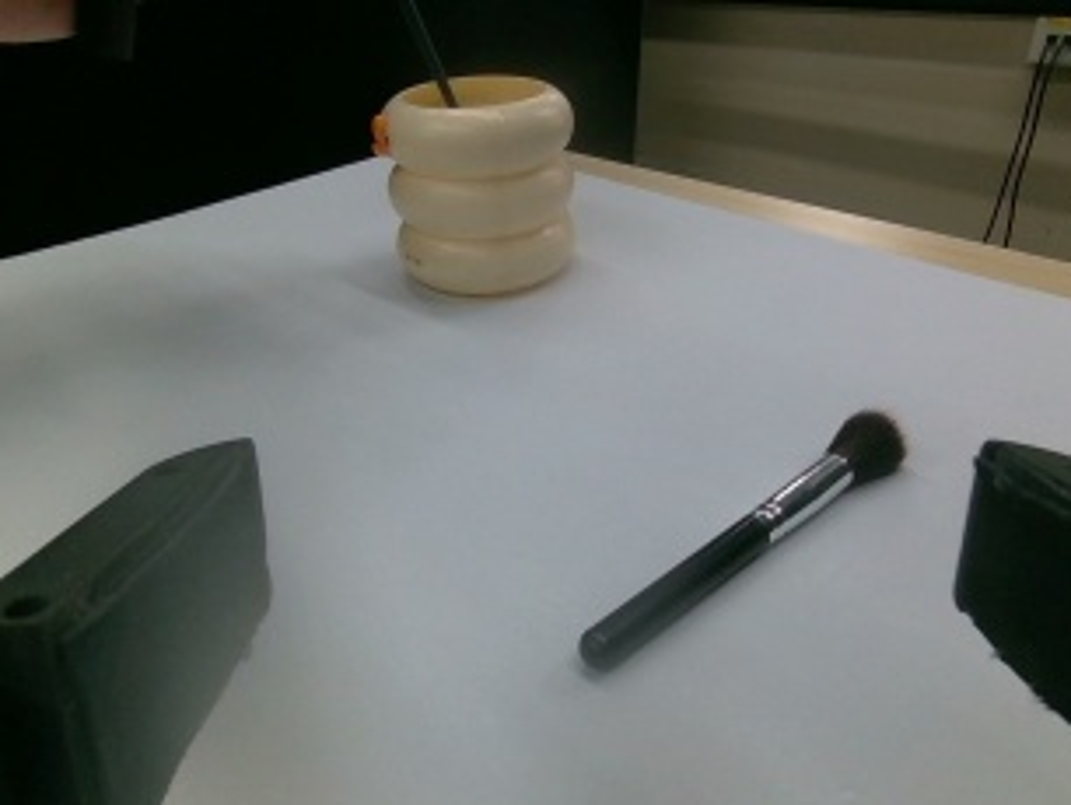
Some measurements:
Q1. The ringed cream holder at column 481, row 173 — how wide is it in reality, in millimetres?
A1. 96 mm

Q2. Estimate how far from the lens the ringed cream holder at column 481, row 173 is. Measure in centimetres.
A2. 37.3 cm

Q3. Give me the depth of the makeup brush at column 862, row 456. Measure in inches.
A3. 10.6 in

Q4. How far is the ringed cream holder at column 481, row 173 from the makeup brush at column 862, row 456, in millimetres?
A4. 223 mm

